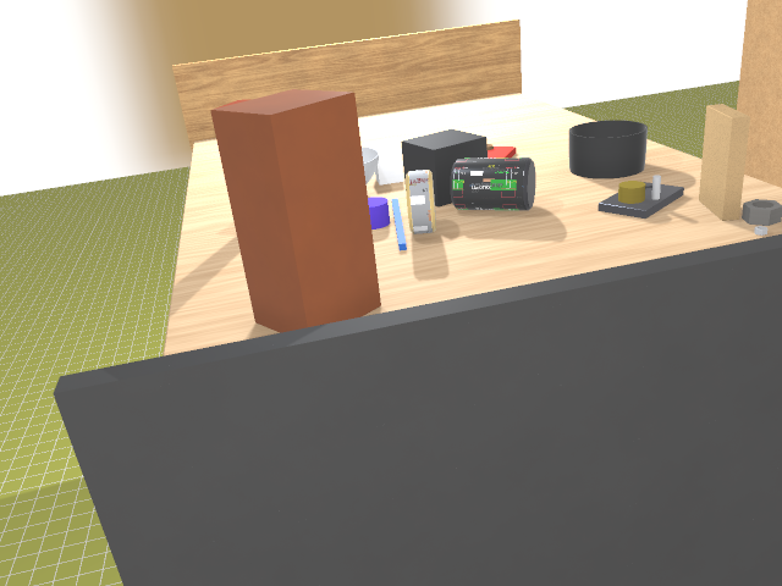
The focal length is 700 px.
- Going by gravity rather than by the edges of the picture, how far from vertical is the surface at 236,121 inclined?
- 0 degrees.
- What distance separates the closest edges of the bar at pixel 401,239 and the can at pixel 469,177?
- 7.6 cm.
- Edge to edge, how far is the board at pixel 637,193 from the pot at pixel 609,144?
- 6.0 cm.
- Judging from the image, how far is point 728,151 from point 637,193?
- 12.6 cm.
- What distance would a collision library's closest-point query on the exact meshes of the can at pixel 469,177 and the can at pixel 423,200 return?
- 2.8 cm.
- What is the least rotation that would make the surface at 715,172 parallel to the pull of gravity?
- 0 degrees.
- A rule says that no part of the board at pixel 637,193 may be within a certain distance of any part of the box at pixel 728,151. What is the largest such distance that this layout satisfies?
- 2.8 cm.
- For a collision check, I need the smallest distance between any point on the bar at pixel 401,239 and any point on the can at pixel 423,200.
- 0.9 cm.
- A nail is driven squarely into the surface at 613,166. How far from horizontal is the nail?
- 2 degrees.
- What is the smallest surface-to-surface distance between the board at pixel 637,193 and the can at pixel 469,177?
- 9.1 cm.
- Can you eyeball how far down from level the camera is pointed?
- 25 degrees.
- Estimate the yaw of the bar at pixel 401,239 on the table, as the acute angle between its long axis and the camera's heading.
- 0 degrees.
